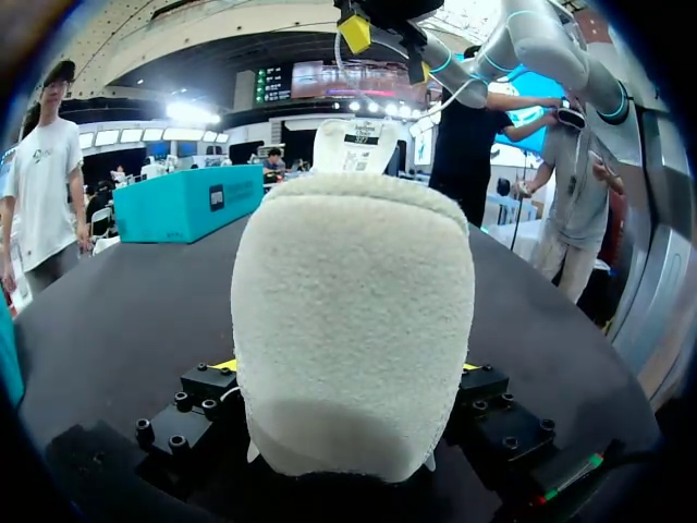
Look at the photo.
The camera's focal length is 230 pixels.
Weighing the surface at x=247, y=117 against the surface at x=381, y=207 for camera distance, the nearer is the surface at x=381, y=207.
Weighing the surface at x=479, y=308 against the surface at x=525, y=368 for camera distance, the nearer is the surface at x=525, y=368.
Weighing the surface at x=220, y=147 against the surface at x=179, y=179 for camera distance, the nearer is the surface at x=179, y=179.
